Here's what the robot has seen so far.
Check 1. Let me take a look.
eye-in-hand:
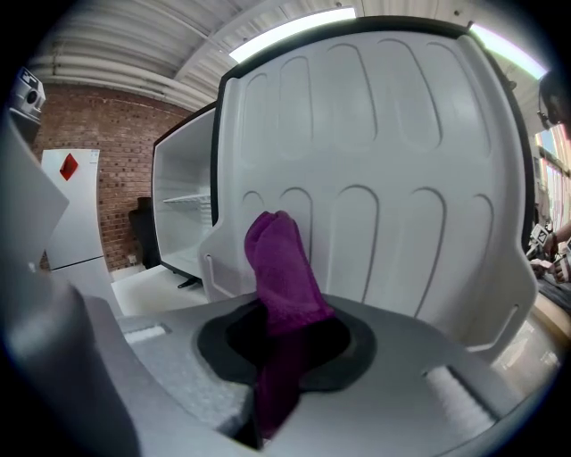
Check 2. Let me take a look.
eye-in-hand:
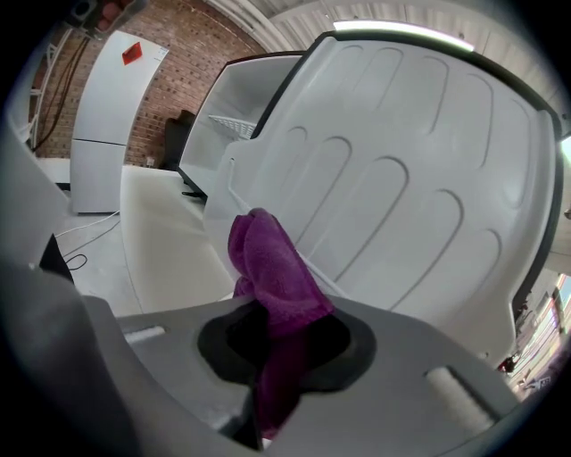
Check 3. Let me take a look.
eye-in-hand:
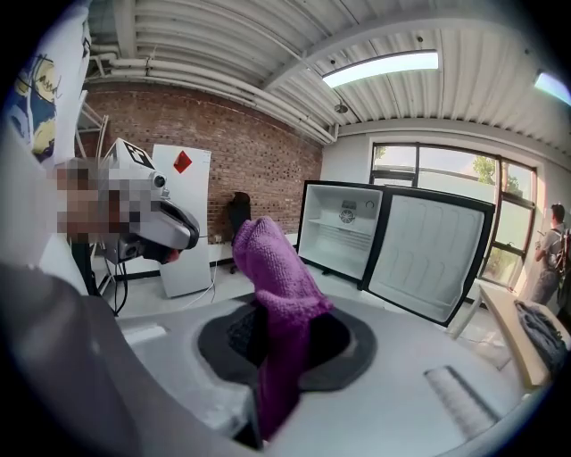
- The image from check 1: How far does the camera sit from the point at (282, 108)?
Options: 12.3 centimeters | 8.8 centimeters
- 12.3 centimeters
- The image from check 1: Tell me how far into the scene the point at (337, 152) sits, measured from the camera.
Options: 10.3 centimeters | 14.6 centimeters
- 10.3 centimeters
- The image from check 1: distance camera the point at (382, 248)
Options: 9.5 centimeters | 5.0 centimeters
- 9.5 centimeters
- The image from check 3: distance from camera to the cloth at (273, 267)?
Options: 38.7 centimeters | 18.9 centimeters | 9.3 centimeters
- 9.3 centimeters
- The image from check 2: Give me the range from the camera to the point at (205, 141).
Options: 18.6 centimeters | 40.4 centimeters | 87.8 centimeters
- 40.4 centimeters
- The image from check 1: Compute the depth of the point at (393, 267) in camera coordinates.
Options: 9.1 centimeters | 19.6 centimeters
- 9.1 centimeters
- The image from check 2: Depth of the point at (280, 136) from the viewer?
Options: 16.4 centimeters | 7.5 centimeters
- 16.4 centimeters
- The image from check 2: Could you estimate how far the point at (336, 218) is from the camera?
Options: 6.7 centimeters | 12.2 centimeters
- 12.2 centimeters
